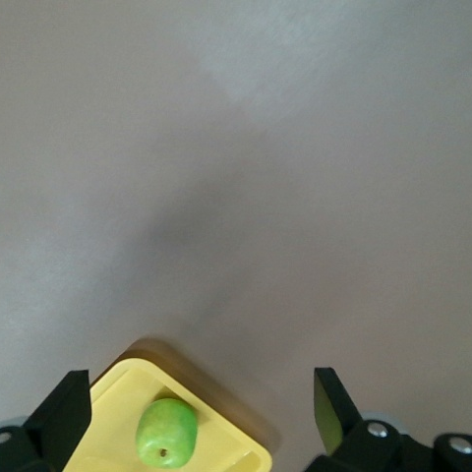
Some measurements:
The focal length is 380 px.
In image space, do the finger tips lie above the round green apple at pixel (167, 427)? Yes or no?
yes

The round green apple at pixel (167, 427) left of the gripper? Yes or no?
yes

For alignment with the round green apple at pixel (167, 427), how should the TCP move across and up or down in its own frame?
left: 59 millimetres, then down: 203 millimetres

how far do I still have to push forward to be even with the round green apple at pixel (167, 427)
roughly 273 millimetres

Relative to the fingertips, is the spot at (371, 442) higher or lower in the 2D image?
lower

